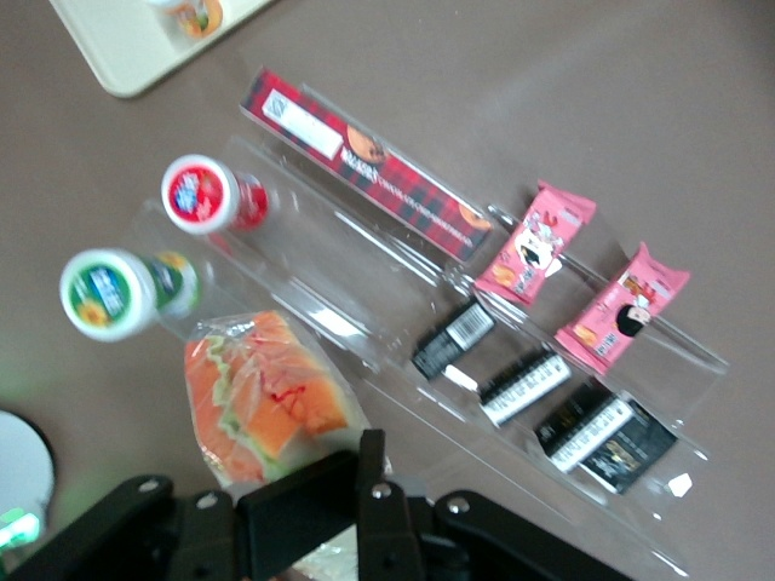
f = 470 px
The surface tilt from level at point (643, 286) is 2°.
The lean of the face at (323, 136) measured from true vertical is 88°.
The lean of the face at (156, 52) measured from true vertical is 88°.
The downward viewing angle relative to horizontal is 83°.
